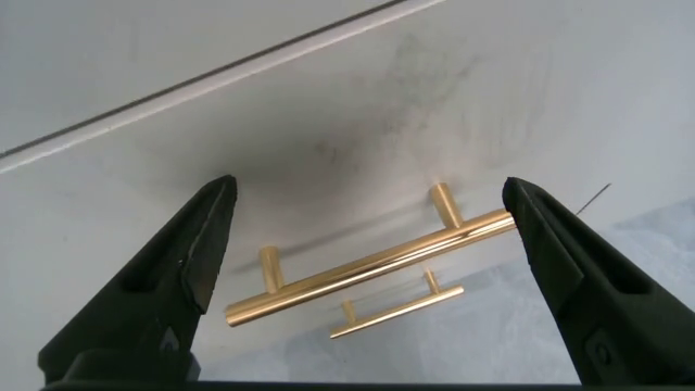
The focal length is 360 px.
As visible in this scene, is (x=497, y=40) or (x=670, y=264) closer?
(x=497, y=40)

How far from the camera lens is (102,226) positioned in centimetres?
14.1

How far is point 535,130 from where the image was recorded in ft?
0.55

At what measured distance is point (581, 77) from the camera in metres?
0.15

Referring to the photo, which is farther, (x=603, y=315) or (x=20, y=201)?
(x=20, y=201)

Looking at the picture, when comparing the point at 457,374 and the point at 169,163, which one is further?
the point at 457,374

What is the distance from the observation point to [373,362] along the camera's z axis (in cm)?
58.0

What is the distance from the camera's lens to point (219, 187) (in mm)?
120

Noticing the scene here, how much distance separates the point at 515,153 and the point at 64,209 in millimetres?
196

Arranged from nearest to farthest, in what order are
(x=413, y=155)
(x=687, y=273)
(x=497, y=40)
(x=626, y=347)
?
(x=626, y=347) < (x=497, y=40) < (x=413, y=155) < (x=687, y=273)

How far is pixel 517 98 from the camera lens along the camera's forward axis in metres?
0.15

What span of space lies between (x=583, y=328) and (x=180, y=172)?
0.13 meters

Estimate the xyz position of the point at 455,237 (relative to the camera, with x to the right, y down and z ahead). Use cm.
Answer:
(5.3, 2.0, 17.2)

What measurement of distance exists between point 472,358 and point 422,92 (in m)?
0.55

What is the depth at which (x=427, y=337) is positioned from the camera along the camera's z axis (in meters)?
0.58

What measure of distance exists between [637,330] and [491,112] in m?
0.10

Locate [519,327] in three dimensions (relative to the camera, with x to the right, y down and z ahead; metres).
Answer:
(0.276, 0.209, 0.559)

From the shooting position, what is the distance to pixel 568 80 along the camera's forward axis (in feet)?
0.48

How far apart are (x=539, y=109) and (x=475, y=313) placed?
50.0 cm

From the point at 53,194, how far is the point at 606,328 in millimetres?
167

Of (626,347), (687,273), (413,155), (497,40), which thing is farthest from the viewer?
(687,273)

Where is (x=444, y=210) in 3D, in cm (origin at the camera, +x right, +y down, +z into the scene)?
(5.1, 0.7, 18.2)

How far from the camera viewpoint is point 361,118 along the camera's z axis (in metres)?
0.13
